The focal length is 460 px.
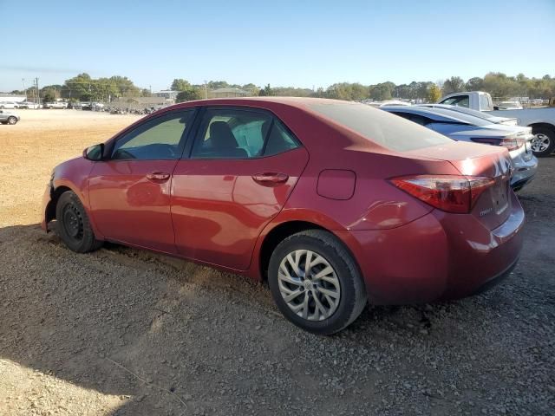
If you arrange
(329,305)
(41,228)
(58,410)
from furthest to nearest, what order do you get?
1. (41,228)
2. (329,305)
3. (58,410)

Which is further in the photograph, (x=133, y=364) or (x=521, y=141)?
(x=521, y=141)

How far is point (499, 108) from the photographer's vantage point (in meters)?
15.4

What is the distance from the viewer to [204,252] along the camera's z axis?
3.66 m

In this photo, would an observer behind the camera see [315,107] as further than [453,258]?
Yes

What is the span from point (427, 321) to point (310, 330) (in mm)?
865

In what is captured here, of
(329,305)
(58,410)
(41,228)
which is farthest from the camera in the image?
(41,228)

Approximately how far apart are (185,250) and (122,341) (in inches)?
35.5

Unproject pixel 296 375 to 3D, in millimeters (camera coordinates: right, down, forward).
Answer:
(112, 1005, 2781)

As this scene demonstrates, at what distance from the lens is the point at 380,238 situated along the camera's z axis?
2.75 m

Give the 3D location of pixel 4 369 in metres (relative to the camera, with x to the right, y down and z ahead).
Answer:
(-1.68, 1.00, 2.87)

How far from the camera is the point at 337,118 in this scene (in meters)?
3.29

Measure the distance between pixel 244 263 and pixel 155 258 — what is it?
1.54m

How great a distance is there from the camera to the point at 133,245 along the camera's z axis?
13.9 feet

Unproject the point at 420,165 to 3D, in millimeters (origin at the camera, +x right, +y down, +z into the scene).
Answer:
(841, -248, 2738)

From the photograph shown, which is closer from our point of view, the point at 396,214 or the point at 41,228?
the point at 396,214

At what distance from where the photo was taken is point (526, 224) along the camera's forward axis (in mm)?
5609

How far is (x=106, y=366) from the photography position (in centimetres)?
289

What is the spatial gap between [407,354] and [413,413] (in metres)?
0.55

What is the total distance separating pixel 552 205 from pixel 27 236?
6.86m

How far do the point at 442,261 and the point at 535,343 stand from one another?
0.98m

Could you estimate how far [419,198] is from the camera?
8.78ft

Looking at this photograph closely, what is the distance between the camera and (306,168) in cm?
302
